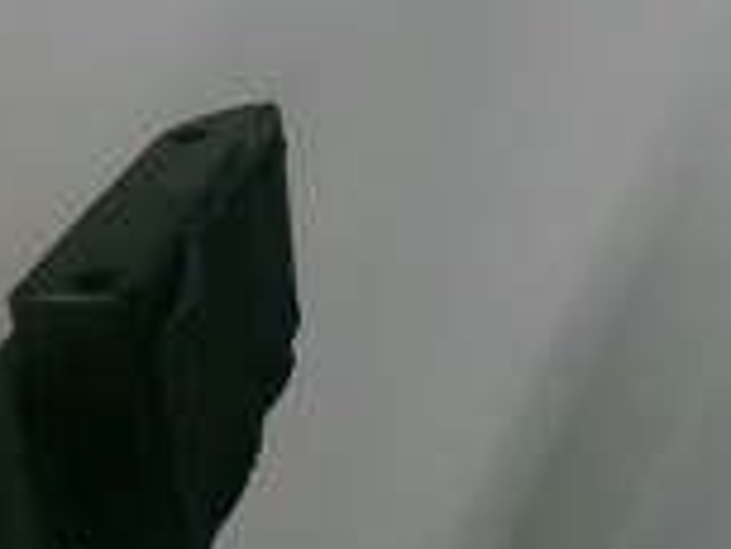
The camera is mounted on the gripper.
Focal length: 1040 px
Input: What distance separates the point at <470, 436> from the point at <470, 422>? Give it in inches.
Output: 0.1in
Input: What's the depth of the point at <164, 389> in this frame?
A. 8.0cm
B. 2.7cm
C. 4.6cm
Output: A. 8.0cm
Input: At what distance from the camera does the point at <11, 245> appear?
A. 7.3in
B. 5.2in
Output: A. 7.3in
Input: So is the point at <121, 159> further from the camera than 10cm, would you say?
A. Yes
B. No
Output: A. Yes
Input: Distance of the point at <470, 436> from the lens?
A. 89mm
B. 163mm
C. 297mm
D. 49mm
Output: B. 163mm
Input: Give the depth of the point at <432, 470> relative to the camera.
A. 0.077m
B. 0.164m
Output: B. 0.164m
